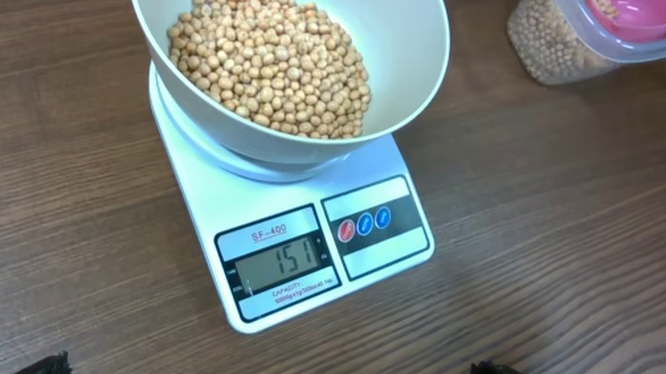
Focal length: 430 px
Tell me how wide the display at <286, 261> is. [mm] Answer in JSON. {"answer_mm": 20}
